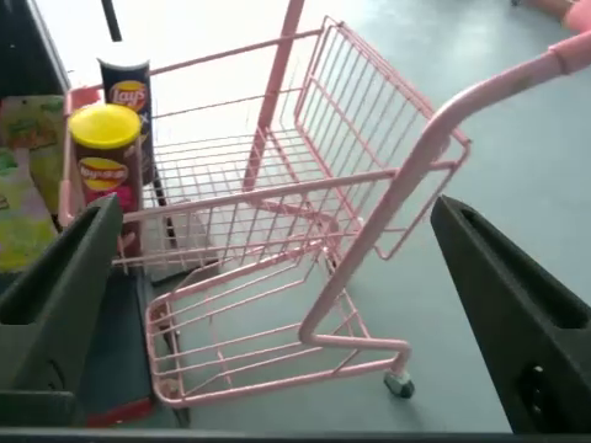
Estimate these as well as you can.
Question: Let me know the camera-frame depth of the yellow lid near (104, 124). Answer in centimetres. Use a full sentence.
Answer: Relative to the camera, the yellow lid near (104, 124) sits at a depth of 40.4 cm.

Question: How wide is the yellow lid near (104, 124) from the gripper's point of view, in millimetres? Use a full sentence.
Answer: The yellow lid near (104, 124) has a width of 67 mm.

